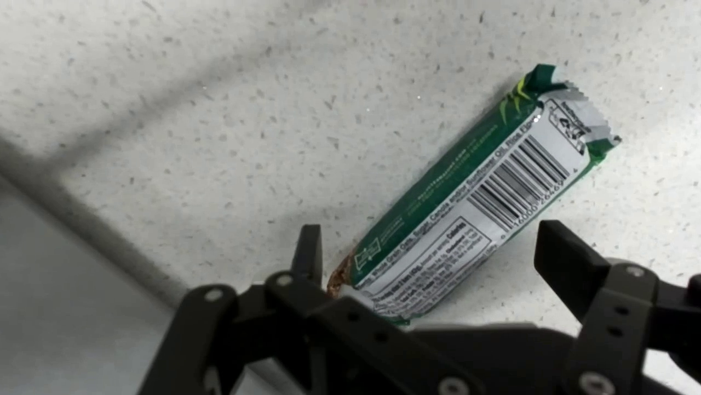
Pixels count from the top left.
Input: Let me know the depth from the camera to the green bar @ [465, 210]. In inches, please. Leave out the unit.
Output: 5.9
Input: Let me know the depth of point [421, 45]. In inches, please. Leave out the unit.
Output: 5.7
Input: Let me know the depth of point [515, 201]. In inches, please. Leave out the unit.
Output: 5.9
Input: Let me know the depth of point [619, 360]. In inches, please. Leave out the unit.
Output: 2.9
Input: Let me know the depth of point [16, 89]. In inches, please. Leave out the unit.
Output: 5.6
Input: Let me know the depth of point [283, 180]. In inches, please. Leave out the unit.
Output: 6.5
